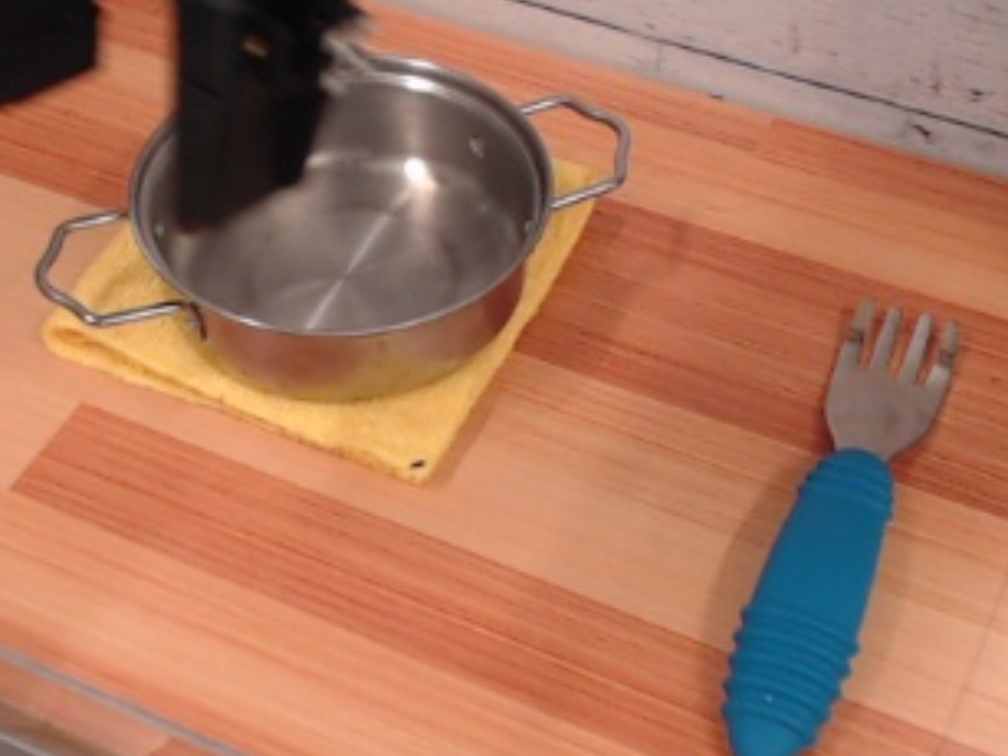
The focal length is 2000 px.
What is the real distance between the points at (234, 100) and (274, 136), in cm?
2.8
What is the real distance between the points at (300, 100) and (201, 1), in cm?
3.6
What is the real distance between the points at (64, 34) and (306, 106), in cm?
6.3
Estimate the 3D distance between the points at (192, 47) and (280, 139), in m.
0.034
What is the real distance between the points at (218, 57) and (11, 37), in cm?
7.1
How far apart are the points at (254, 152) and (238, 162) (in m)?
0.004
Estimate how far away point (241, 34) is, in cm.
31.2
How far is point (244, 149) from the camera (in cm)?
34.2
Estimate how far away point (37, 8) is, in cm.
37.2
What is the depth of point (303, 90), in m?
0.342
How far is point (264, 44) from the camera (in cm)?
31.8
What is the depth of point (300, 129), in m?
0.347
